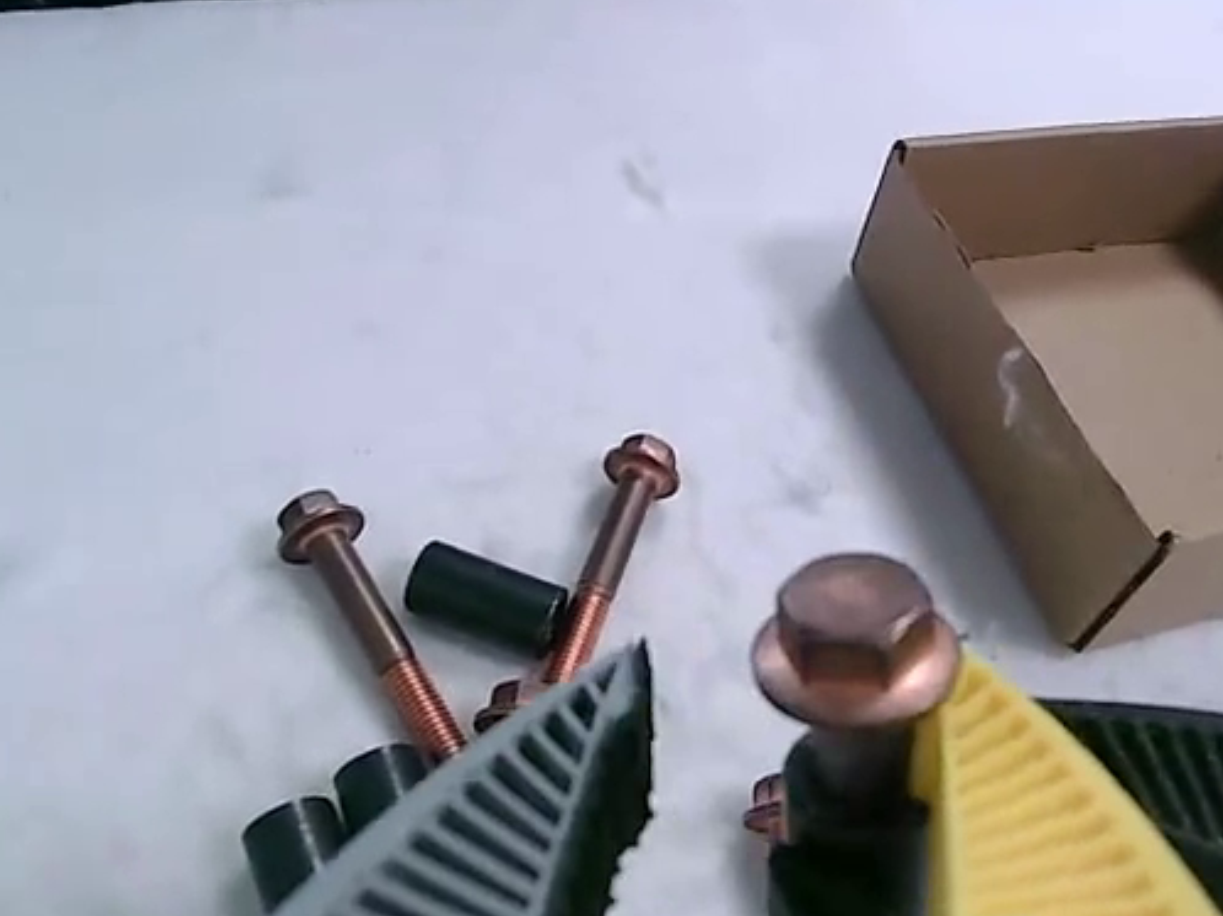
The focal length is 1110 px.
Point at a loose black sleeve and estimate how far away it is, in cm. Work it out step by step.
Location: (489, 597)
Opposite edges: (410, 571), (557, 626)
Size in pixels = √((557 − 410)² + (626 − 571)²) = 157 px
Actual size ≈ 3.6 cm
Depth = focal length × actual size / size in pixels = 1110 × 3.6 / 157 = 25.5 cm
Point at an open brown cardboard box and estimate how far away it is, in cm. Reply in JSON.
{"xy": [990, 443], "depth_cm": 30.2}
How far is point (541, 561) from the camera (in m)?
0.278
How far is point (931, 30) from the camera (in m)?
0.455
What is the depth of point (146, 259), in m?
0.311
